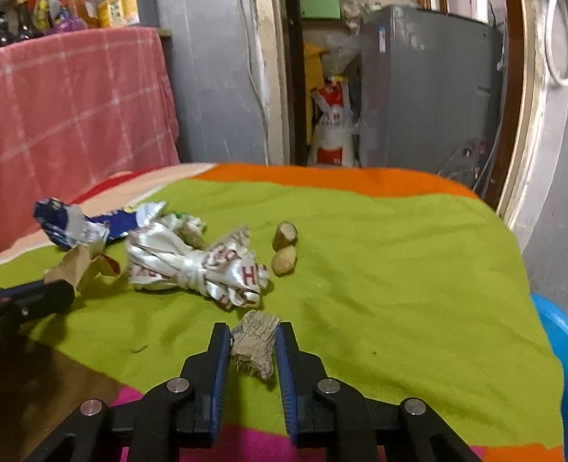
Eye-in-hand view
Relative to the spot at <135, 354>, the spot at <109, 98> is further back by twenty-five centimetres.
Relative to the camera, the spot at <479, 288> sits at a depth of fourteen centimetres.
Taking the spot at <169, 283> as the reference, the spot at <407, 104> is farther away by seventy-two centimetres.
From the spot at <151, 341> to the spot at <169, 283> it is four centimetres.
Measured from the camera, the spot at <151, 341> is thirteen centimetres away.
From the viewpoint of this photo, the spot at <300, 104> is one hundred thirty-nine centimetres away.
